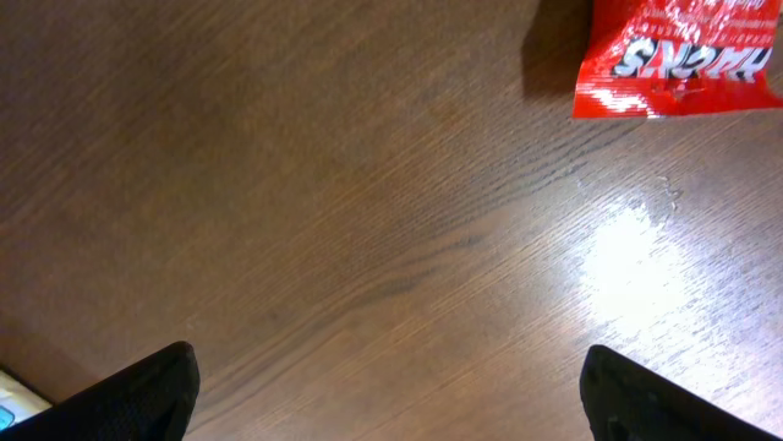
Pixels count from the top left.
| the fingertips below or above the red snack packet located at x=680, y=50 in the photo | below |
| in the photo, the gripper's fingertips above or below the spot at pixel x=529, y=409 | above |
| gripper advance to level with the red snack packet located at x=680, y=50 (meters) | 0.142 |
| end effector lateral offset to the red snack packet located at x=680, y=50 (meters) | 0.145 right |
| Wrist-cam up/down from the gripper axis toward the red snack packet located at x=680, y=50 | up |
